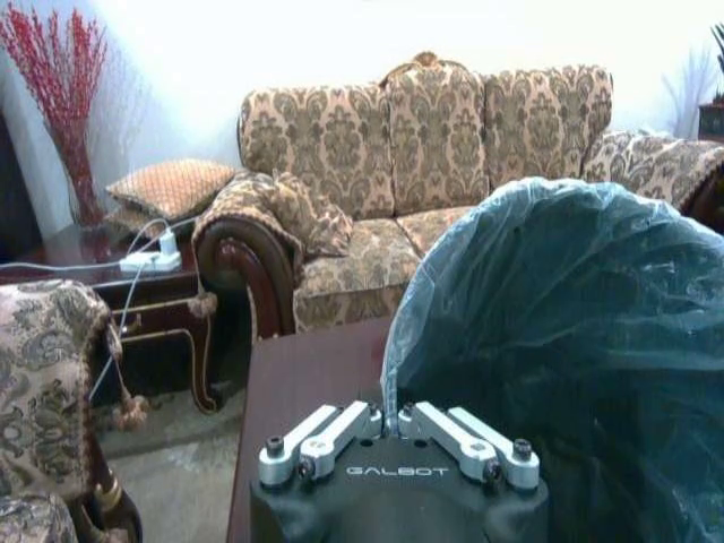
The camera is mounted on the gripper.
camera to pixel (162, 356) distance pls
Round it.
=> 147 centimetres
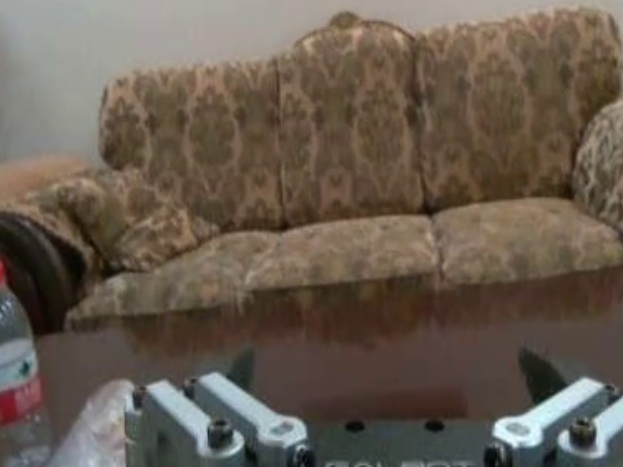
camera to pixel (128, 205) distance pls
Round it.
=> 188 centimetres
